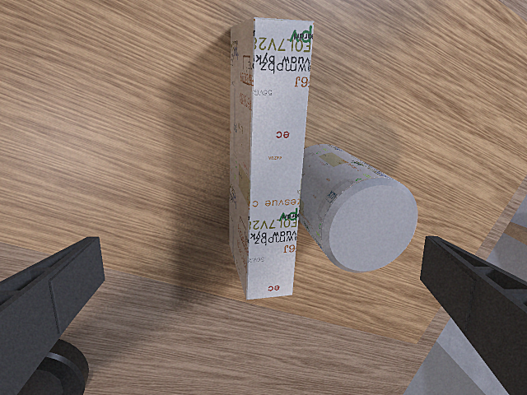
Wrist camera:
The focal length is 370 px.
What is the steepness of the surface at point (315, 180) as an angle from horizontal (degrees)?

around 90 deg

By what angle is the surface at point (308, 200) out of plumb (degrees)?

around 0 deg

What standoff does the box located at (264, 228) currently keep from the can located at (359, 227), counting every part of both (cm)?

around 1.2 cm

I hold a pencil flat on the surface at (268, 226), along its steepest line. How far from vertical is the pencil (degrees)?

around 90 deg

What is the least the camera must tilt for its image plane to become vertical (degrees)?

around 65 deg

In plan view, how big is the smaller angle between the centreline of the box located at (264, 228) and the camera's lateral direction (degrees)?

around 88 deg

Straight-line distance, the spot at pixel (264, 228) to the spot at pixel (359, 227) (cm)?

around 6.5 cm

